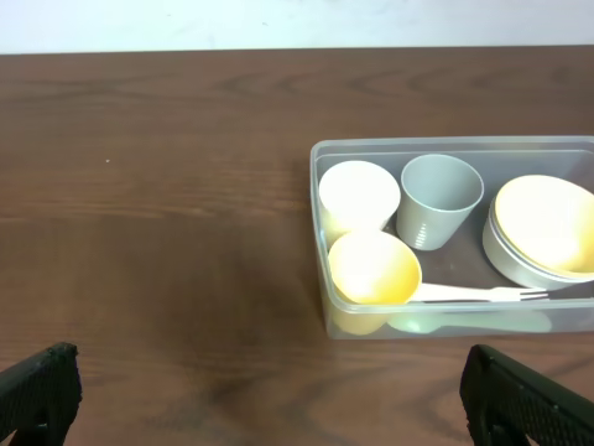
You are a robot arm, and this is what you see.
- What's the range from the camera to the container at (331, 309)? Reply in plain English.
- The container at (331, 309) is at a depth of 32.9 centimeters.
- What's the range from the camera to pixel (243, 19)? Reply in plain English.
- Pixel (243, 19) is at a depth of 62.0 centimeters.
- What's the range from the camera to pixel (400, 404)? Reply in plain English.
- Pixel (400, 404) is at a depth of 36.0 centimeters.
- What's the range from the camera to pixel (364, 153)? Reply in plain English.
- Pixel (364, 153) is at a depth of 41.8 centimeters.
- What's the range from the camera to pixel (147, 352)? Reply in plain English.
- Pixel (147, 352) is at a depth of 36.8 centimeters.
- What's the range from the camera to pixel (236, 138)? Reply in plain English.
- Pixel (236, 138) is at a depth of 54.2 centimeters.
